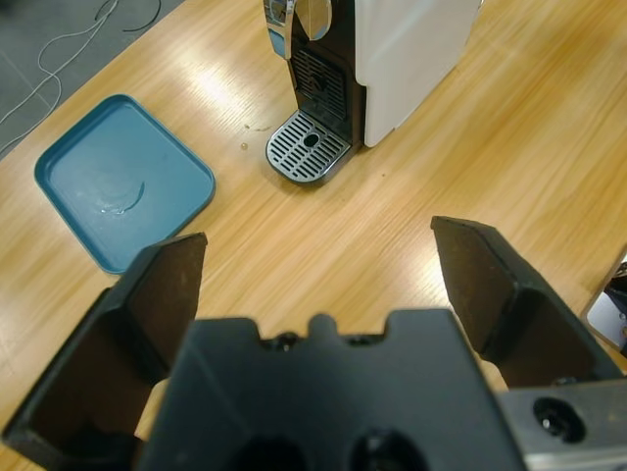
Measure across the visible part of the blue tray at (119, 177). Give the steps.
Actual size ≈ 17.3 cm
Edge pixels: (70, 227), (174, 136)
Size in pixels = √((174 − 70)² + (227 − 136)²) = 138 px
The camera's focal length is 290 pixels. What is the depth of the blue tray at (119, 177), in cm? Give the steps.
Depth = focal length × actual size / size in pixels = 290 × 17.3 / 138 = 36.4 cm
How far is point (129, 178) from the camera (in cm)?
37.6
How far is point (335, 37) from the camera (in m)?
0.220
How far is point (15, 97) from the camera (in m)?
1.539
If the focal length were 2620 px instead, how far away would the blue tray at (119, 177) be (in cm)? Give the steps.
Depth = focal length × actual size / size in pixels = 2620 × 17.3 / 138 = 328.4 cm
